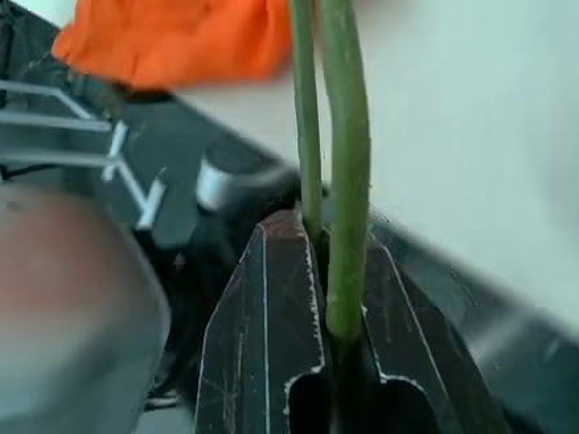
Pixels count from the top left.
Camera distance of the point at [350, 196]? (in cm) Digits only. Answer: 6.1
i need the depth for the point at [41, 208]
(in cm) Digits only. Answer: 31.6
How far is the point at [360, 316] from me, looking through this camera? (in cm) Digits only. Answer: 6.5
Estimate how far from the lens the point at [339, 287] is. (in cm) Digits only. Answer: 6.3
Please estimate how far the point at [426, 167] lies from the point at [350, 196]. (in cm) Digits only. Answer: 13.0
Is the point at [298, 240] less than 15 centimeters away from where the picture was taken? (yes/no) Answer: Yes
